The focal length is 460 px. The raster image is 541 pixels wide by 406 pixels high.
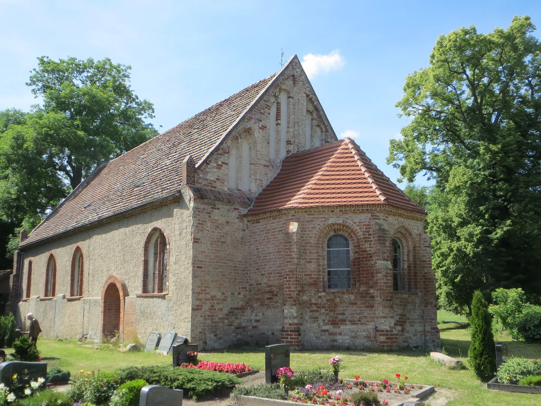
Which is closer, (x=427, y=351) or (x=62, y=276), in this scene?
(x=427, y=351)

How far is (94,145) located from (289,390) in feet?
89.6

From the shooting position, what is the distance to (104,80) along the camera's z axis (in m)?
37.0

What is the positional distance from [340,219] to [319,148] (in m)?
4.22

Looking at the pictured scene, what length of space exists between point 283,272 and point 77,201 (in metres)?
16.4

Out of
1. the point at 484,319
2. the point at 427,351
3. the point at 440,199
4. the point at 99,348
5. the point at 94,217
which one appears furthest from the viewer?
the point at 440,199

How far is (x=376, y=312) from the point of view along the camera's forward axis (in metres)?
14.0

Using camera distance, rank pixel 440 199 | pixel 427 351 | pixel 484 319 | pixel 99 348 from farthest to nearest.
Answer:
1. pixel 440 199
2. pixel 99 348
3. pixel 427 351
4. pixel 484 319

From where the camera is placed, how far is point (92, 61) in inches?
1432

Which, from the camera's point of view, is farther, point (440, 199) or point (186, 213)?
point (440, 199)

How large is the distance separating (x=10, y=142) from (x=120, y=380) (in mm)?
25642

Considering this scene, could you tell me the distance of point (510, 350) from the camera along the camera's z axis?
47.9 feet

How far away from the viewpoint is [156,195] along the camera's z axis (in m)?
16.7

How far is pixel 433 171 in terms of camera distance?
26297 millimetres

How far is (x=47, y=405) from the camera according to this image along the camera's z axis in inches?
305

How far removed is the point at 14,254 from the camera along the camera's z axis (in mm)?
31094

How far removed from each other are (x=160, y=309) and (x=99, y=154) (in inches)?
765

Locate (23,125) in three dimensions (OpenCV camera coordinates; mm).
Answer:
(-16710, -5219, 31344)

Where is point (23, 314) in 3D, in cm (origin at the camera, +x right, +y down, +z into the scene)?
(-1423, 641, 2672)

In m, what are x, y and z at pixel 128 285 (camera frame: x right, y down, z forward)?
(-5.44, 3.17, 17.73)

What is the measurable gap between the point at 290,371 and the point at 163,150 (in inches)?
587

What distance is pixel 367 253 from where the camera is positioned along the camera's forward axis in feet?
47.7

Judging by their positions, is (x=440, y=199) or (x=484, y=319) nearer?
(x=484, y=319)
